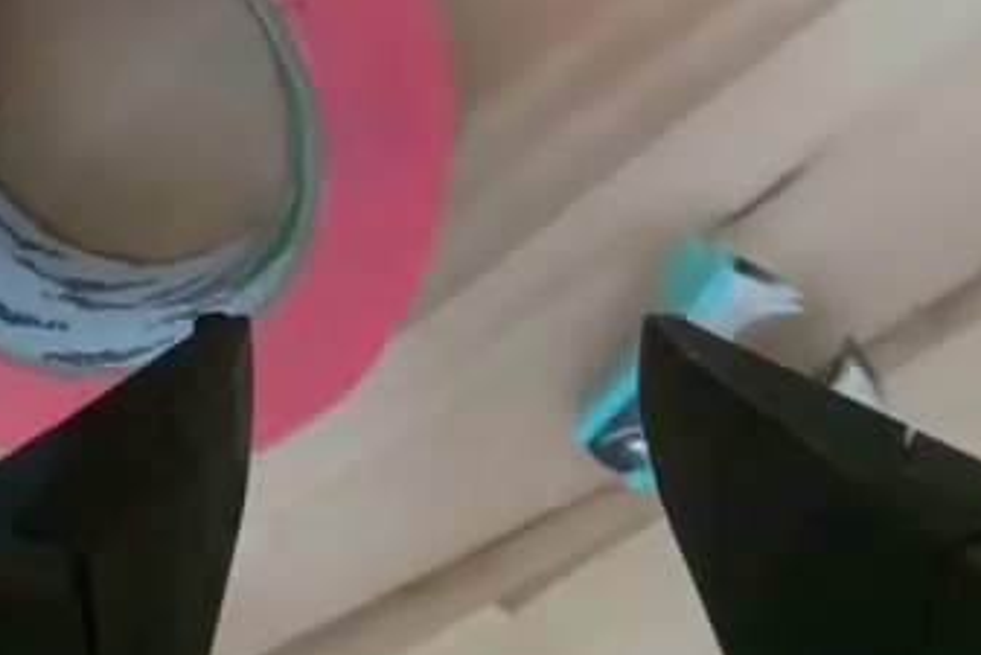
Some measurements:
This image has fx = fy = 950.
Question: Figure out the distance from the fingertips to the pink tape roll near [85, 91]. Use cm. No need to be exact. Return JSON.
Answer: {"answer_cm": 12}

